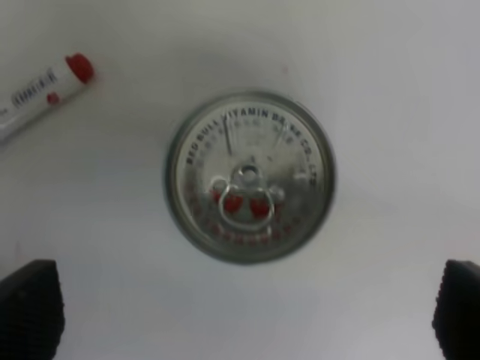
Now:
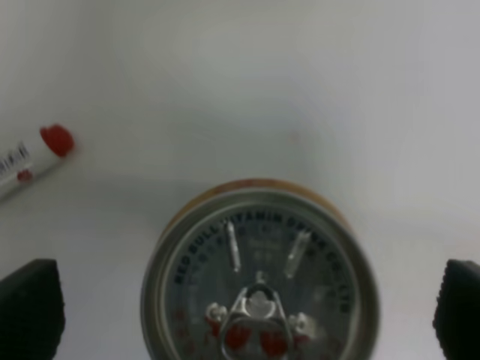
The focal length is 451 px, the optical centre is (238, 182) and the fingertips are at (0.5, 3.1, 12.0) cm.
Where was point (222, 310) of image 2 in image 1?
[221, 184]
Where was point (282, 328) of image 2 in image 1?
[266, 196]
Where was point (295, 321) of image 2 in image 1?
[275, 191]
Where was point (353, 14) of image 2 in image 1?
out of view
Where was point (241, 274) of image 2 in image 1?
[236, 156]
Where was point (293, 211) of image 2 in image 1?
[276, 108]
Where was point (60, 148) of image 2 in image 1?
[83, 74]
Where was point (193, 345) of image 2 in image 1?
[201, 209]
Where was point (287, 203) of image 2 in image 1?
[272, 101]
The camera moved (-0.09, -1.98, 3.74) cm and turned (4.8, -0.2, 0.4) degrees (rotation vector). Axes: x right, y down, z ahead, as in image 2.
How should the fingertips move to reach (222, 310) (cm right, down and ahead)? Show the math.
Match in image 1: (221, 184)
Lens distortion: small
With the camera's turn undone = (221, 184) rotated by (-4.8, 0.2, -0.4) degrees = (223, 222)
Shift in y = 222 - 310 = -88 px
Pixels from centre = 222 - 182 = 40 px
Depth = (focal length · move down - pixels from centre · move ahead) / shift = (451 · (-1.98) - 40 · 3.74) / (-88) = (-892.98 - 149.6) / (-88) = -1042.58 / (-88) = 11.8 cm
Right of the camera = (x - centre x) · depth / focal length = (222 - 238) · 11.8 / 451 = -0.4 cm
Down from the camera = (y - centre y) · depth / focal length = (310 - 182) · 11.8 / 451 = 3.3 cm
Offset = (right, down, depth) - fingertips = (-0.4, 3.3, 11.8) - (0.5, 3.1, 12.0) = (-0.9, 0.2, -0.2) cm
Between the fingers? yes
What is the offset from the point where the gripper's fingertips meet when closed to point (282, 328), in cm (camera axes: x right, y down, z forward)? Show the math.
Match in image 1: (266, 196)
Lens distortion: small
With the camera's turn undone = (266, 196) rotated by (-4.8, 0.2, -0.4) degrees = (268, 234)
Shift in y = 234 - 328 = -94 px
Pixels from centre = 234 - 182 = 52 px
Depth = (focal length · move down - pixels from centre · move ahead) / shift = (451 · (-1.98) - 52 · 3.74) / (-94) = (-892.98 - 194.48) / (-94) = -1087.46 / (-94) = 11.6 cm
Right of the camera = (x - centre x) · depth / focal length = (282 - 238) · 11.6 / 451 = 1.1 cm
Down from the camera = (y - centre y) · depth / focal length = (328 - 182) · 11.6 / 451 = 3.8 cm
Offset = (right, down, depth) - fingertips = (1.1, 3.8, 11.6) - (0.5, 3.1, 12.0) = (0.6, 0.7, -0.4) cm
Between the fingers? yes
